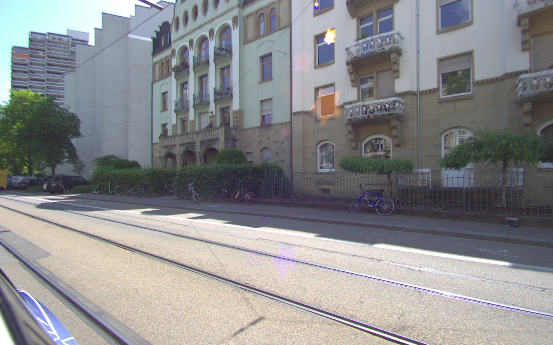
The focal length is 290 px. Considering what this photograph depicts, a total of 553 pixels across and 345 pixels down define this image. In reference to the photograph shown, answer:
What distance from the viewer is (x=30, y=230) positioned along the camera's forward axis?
8.14m

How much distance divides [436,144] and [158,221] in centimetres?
1369

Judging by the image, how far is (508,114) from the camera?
12.7m

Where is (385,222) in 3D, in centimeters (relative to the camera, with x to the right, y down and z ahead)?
(357, 155, 906)

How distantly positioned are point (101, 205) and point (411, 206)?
53.5ft

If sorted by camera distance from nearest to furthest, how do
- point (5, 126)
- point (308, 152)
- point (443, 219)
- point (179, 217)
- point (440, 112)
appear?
point (443, 219), point (179, 217), point (440, 112), point (308, 152), point (5, 126)

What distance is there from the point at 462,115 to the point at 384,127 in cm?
368

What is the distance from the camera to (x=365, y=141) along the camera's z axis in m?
17.1

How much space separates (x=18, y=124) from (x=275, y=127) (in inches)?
1838

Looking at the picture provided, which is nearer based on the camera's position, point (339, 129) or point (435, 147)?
point (435, 147)

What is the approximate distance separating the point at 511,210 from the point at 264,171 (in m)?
11.9

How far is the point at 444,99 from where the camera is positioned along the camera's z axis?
47.9 ft

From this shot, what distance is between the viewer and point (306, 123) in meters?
19.9

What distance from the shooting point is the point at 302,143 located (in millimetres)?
19826

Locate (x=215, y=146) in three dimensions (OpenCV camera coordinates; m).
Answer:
(-4.48, -1.94, 22.82)

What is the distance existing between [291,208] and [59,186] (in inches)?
1136

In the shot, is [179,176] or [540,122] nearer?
[540,122]

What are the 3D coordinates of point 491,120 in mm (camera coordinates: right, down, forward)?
(10268, -2302, 13433)

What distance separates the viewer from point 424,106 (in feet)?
50.1

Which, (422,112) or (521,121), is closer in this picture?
(521,121)

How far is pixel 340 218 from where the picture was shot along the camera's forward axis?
9.83 metres

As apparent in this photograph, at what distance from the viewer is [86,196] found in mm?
25347

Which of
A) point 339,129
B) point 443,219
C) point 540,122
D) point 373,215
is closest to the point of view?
point 443,219
